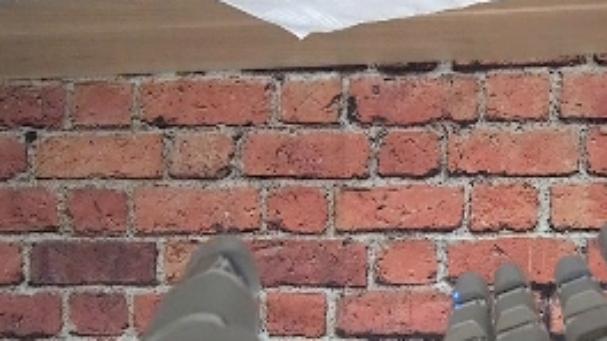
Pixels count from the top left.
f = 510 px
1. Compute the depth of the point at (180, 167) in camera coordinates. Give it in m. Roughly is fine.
0.81 metres
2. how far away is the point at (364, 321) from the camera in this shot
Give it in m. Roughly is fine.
0.72 metres
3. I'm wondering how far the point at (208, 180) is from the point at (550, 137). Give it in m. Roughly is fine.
0.49 metres
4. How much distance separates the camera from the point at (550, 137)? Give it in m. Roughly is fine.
0.66 metres
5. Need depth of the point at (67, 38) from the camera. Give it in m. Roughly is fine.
0.69 metres
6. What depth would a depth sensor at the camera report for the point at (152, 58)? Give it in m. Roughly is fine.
0.75 metres
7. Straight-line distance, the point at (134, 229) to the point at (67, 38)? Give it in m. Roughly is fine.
0.26 metres
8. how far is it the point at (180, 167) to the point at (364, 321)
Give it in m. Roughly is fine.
0.33 metres
